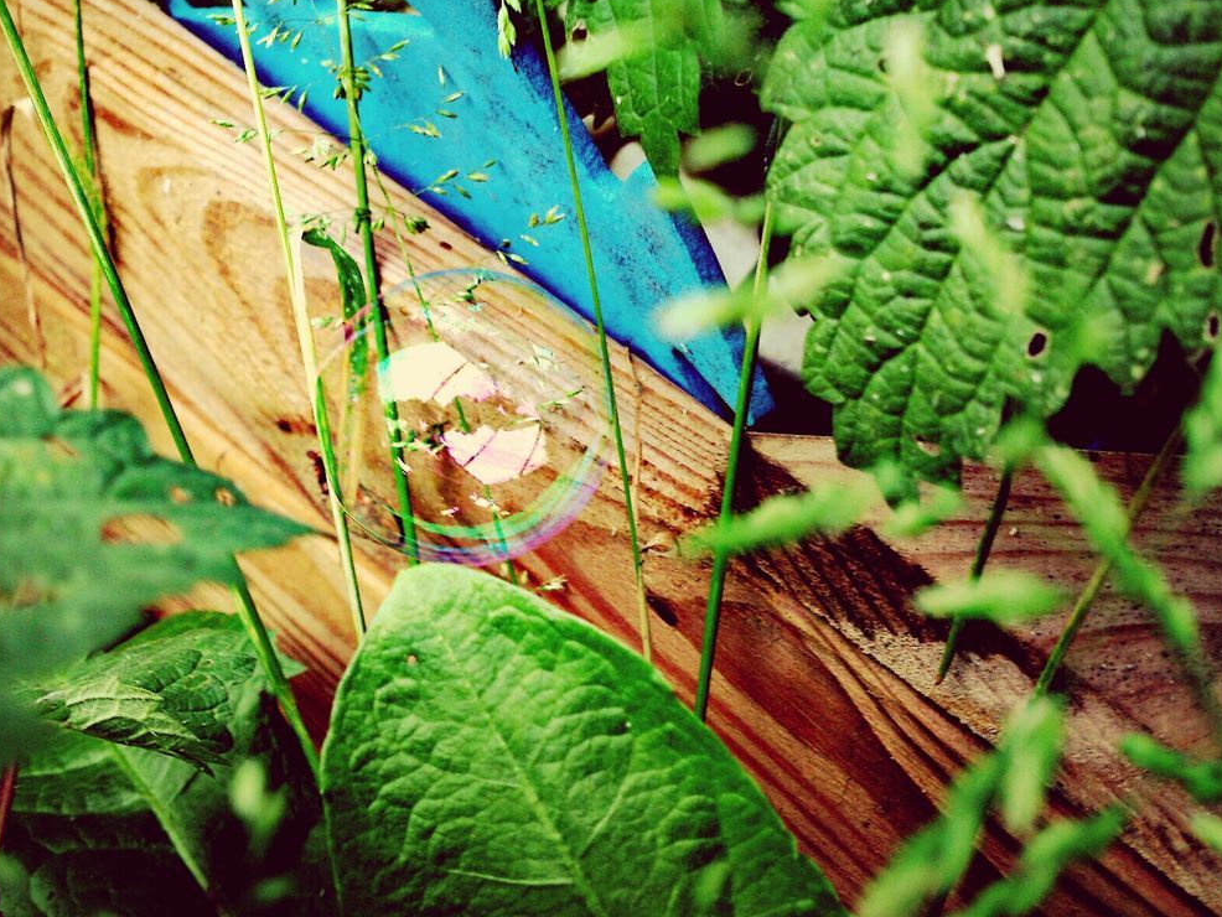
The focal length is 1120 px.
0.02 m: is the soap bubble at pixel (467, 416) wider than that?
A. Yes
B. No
A

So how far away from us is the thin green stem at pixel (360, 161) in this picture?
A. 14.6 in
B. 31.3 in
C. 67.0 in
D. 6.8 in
D

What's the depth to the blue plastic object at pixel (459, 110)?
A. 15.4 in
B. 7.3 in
B

